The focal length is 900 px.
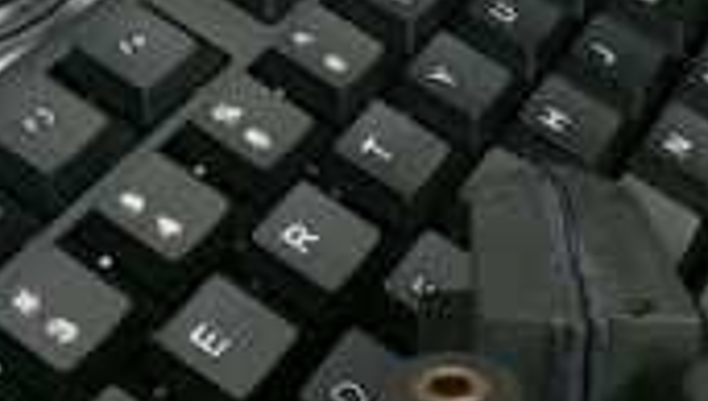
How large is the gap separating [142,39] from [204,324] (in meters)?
0.049

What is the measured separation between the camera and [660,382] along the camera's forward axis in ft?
0.230

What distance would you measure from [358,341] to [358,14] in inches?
2.40

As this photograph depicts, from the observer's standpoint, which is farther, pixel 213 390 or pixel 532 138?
pixel 532 138

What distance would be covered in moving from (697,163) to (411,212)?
0.049 metres

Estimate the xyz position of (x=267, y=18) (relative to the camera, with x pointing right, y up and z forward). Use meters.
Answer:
(-0.014, 0.031, 0.153)

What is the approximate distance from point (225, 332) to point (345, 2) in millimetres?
64

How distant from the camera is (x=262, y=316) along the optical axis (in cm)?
12.1

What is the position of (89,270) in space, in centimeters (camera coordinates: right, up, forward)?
(-3.4, -0.9, 12.2)

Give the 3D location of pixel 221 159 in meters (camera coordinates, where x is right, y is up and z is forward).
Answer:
(-0.019, 0.006, 0.135)

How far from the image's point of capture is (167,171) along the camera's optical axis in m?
0.131

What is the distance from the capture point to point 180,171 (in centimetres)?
13.1

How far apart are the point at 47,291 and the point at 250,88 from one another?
42 millimetres

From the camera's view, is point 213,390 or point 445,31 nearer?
point 213,390

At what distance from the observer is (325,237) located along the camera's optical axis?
12.8 cm

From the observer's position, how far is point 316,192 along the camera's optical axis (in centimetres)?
13.2

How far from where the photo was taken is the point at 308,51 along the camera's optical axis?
145 mm

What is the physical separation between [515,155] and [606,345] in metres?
0.076

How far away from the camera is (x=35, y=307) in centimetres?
11.9

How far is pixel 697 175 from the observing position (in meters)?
0.141

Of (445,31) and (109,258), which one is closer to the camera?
(109,258)
